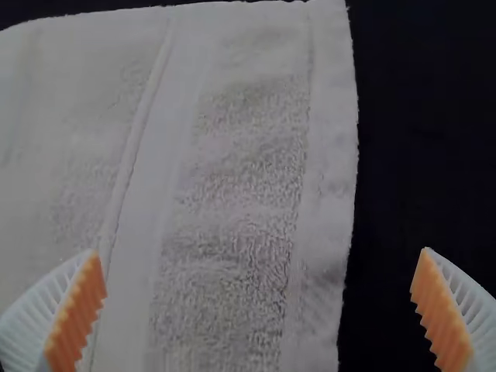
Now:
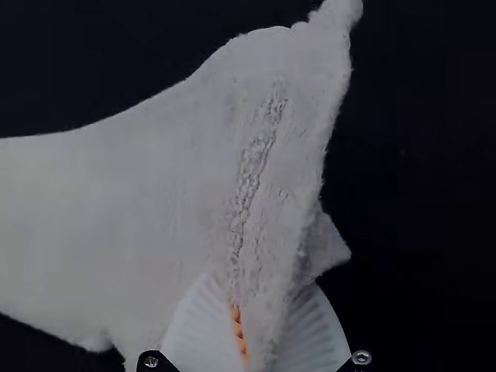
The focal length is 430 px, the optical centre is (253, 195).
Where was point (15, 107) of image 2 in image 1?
out of view
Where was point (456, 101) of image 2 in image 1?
out of view
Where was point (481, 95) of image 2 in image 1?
out of view
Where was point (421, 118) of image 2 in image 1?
out of view
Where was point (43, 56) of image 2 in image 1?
out of view
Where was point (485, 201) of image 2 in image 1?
out of view
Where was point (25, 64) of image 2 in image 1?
out of view
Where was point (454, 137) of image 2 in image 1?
out of view
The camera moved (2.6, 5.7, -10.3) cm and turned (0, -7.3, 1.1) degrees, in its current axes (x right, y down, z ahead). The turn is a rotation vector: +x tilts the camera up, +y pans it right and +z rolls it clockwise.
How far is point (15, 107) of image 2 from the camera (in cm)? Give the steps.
Match in image 1: out of view, so can't triangulate
Estimated depth: about 33.2 cm
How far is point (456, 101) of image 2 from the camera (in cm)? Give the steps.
Match in image 1: out of view, so can't triangulate
Estimated depth: about 22.9 cm
